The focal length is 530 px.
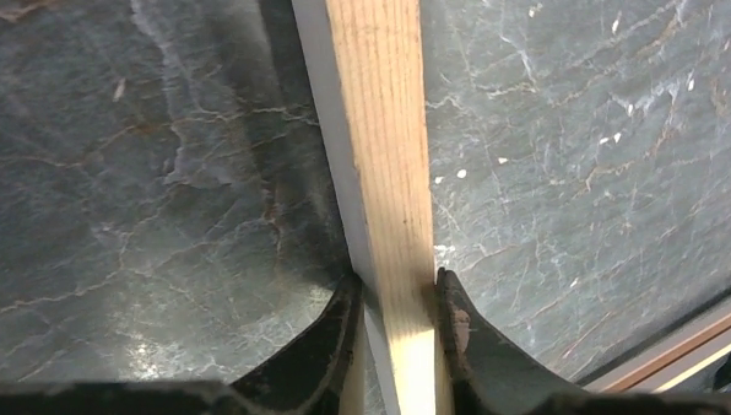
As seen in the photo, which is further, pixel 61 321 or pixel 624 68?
pixel 624 68

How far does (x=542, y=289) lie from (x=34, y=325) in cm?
16.8

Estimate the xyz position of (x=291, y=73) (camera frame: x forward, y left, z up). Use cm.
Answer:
(10.4, 1.4, 2.6)

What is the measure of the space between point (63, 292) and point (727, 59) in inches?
7.97

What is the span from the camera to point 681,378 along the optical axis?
36.6cm

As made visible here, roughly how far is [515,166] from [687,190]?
0.365 feet

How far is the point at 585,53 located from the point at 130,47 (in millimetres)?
108

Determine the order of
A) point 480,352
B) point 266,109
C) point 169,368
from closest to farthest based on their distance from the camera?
point 480,352 < point 266,109 < point 169,368

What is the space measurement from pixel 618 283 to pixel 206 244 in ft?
0.64

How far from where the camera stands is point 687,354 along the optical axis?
0.37 meters

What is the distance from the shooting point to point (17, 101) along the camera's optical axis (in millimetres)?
87

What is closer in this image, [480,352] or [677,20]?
[480,352]

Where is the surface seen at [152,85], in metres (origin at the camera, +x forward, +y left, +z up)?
(0.094, 0.036, 0.021)

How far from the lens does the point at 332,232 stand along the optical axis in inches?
5.35

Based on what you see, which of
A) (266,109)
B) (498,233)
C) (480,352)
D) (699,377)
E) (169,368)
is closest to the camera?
(480,352)

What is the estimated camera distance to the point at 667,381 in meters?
0.36

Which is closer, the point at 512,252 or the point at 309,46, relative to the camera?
the point at 309,46

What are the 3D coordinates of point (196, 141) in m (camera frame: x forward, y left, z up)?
(0.104, 0.032, 0.013)

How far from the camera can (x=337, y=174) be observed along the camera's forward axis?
0.392 ft

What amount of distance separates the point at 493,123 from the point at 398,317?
0.06 meters

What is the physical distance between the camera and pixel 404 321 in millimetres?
137

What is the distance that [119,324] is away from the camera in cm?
12.4

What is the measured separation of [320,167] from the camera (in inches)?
4.77
